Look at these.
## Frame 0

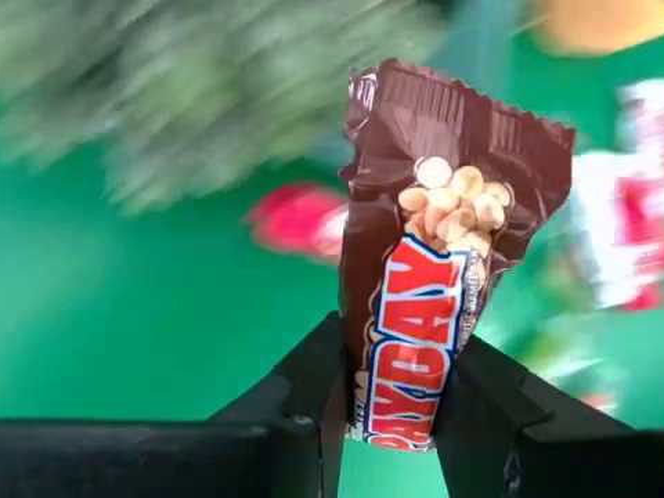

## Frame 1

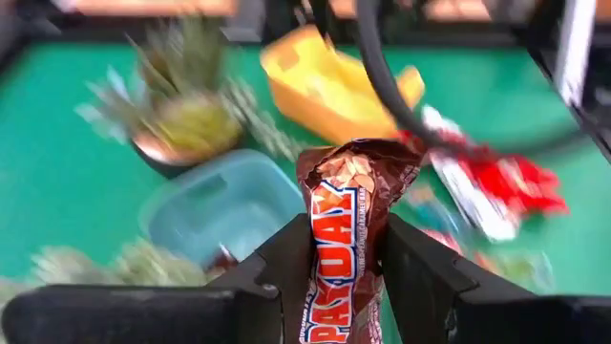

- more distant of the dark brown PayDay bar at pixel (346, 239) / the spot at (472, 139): the spot at (472, 139)
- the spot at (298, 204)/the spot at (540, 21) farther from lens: the spot at (540, 21)
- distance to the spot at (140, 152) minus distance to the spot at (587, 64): -20.7 cm
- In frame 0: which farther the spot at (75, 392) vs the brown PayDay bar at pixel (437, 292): the spot at (75, 392)
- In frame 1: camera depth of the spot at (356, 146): 9.5 cm
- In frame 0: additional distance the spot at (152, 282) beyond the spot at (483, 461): 11.4 cm
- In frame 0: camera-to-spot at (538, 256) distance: 27.9 cm
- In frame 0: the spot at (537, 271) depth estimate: 27.7 cm
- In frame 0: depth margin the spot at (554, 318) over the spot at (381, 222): 20.6 cm
